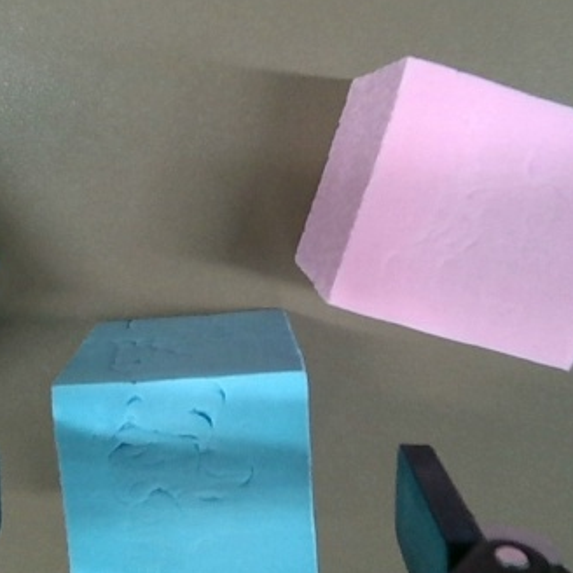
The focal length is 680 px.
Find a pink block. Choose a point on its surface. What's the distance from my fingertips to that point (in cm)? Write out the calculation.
Where the fingertips would meet: pixel (197, 482), depth: about 16.4 cm
Pink block: pixel (479, 210), depth: about 15.6 cm
Ahead = object depth - fingertip depth = 15.6 - 16.4 = -0.8 cm
Right of the fingertips: about 6.6 cm
Down from the fingertips: about -6.6 cm
Straight-line distance = sqrt(ahead^2 + right^2 + down^2) = sqrt((-0.8)^2 + 6.6^2 + (-6.6)^2) = 9.4 cm
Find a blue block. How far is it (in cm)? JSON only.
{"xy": [186, 455], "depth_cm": 16.1}
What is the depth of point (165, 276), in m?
0.218
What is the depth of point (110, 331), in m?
0.202
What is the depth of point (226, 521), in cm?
16.2
